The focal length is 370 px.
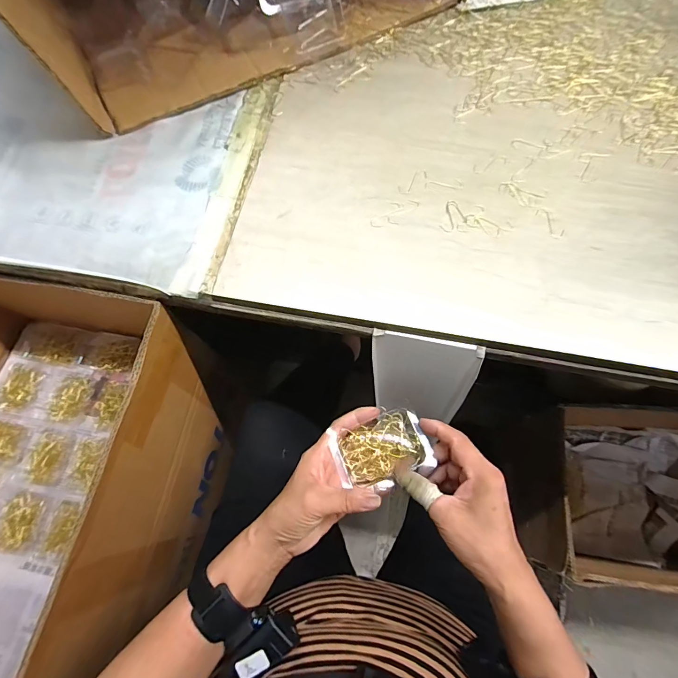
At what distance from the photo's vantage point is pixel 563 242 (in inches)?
16.43

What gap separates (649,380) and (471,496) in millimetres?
243

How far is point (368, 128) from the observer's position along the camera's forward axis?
0.491 meters

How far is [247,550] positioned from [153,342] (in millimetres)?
248

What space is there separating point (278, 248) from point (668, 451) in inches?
44.90

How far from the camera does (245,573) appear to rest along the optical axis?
0.323 m

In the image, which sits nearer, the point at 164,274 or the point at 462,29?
the point at 164,274

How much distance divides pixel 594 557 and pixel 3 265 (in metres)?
1.295

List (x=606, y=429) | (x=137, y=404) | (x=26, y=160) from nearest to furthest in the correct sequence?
(x=137, y=404)
(x=26, y=160)
(x=606, y=429)

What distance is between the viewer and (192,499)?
0.588 meters

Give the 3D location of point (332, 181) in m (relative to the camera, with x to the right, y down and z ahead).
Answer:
(-0.007, -0.188, 0.462)

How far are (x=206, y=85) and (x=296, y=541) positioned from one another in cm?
58.6

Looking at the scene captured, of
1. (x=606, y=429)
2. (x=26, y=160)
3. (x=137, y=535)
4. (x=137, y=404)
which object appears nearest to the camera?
(x=137, y=404)

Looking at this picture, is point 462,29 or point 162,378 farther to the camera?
point 462,29

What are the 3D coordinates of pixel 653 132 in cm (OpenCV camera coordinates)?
(39.0, -25.4, 46.3)

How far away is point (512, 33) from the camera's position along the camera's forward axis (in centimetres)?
53.8

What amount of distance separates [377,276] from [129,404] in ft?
0.986

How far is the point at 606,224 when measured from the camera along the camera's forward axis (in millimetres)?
422

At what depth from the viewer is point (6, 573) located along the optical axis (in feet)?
1.557

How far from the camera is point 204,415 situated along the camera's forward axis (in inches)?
22.98

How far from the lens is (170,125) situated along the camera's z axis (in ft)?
1.672

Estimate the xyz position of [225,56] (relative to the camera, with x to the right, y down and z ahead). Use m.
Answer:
(-0.157, -0.393, 0.550)

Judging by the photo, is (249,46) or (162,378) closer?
(162,378)
